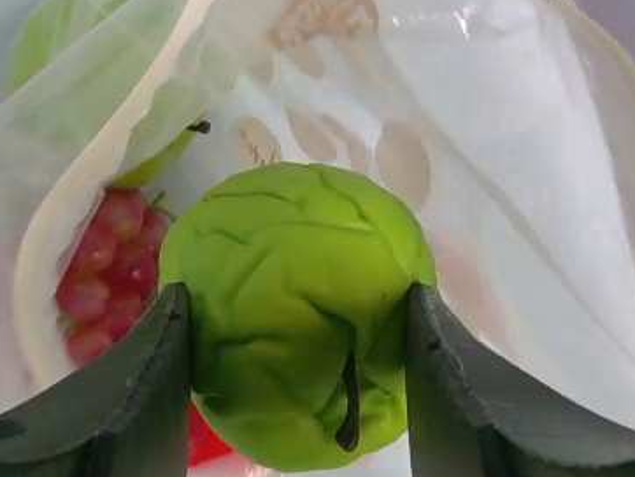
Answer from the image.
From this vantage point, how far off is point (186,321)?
Approximately 125 mm.

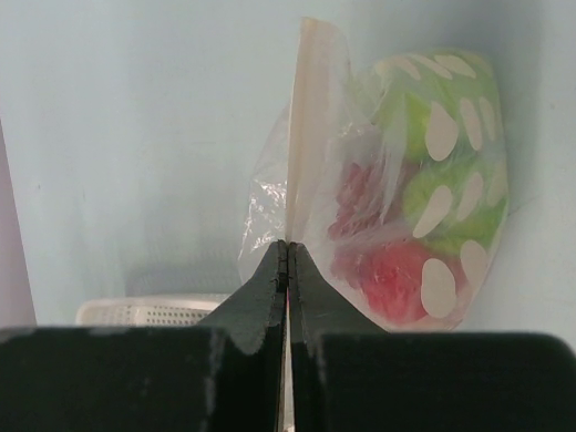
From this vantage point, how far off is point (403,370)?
Approximately 31 mm.

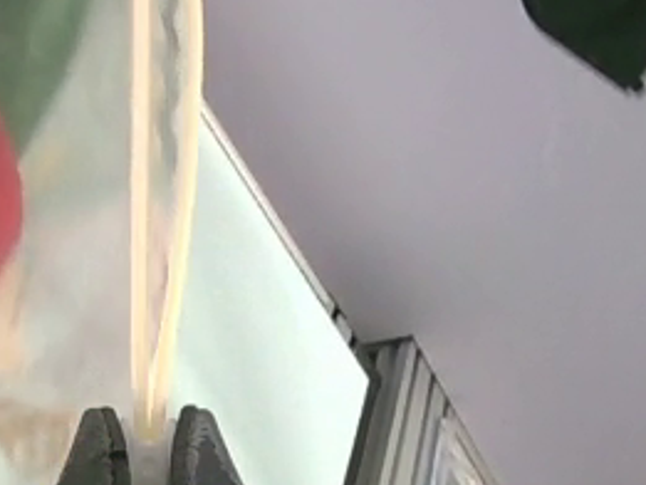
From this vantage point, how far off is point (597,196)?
Approximately 691 mm.

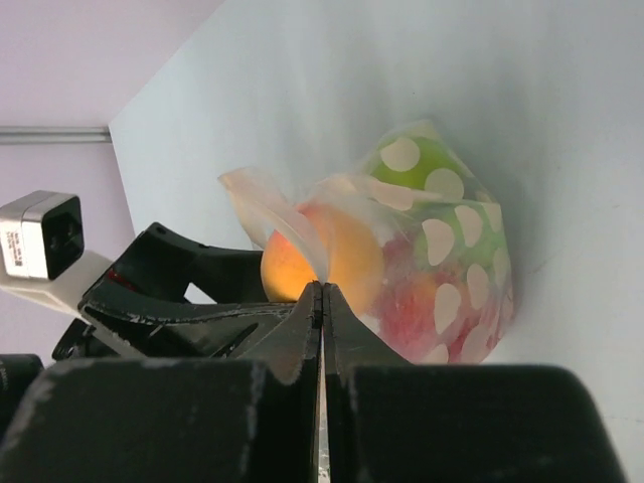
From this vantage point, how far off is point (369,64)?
Approximately 393 mm.

